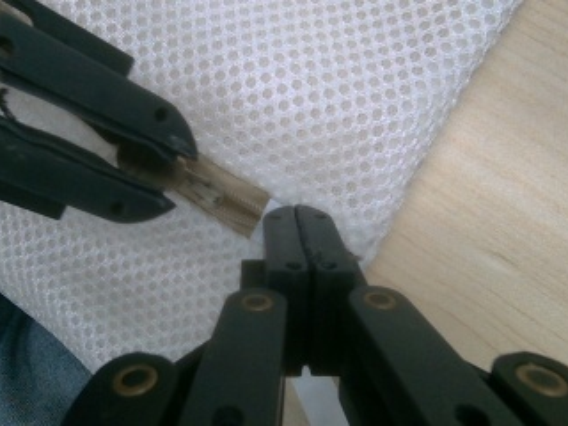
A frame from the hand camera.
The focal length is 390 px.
the brown zipper strip seen at x=226, y=196 z-depth: 0.110 m
the spot at pixel x=153, y=187 depth (from camera): 0.083 m
the spot at pixel x=318, y=370 z-depth: 0.068 m
3D distance between the spot at pixel x=318, y=370 and the brown zipper strip seen at x=226, y=196: 0.058 m
the spot at pixel x=304, y=54 camera range: 0.111 m
depth of the spot at pixel x=23, y=240: 0.113 m
distance camera to the spot at pixel x=112, y=68: 0.079 m
the spot at pixel x=526, y=229 observed depth: 0.112 m
